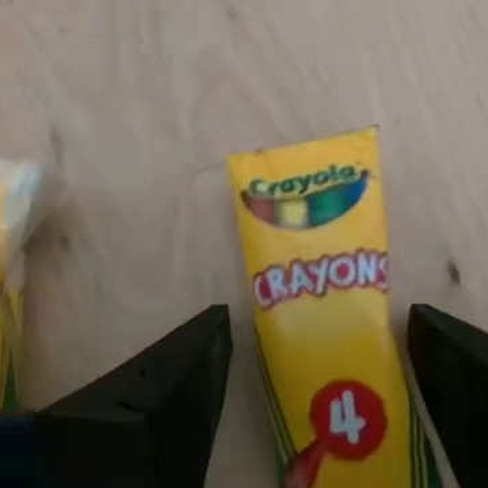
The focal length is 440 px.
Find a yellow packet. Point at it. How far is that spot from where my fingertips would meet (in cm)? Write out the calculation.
Where the fingertips would meet: pixel (319, 322), depth ≈ 10.9 cm
Yellow packet: pixel (305, 185), depth ≈ 9.3 cm
Forward = object depth - fingertip depth = 9.3 - 10.9 = -1.6 cm
Right of the fingertips ≈ -0.4 cm
Down from the fingertips ≈ -3.2 cm
Distance = sqrt(forward^2 + right^2 + down^2) = sqrt((-1.6)^2 + (-0.4)^2 + (-3.2)^2) = 3.6 cm
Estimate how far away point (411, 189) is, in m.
0.114
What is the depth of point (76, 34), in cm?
11.5
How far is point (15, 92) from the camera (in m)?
0.110
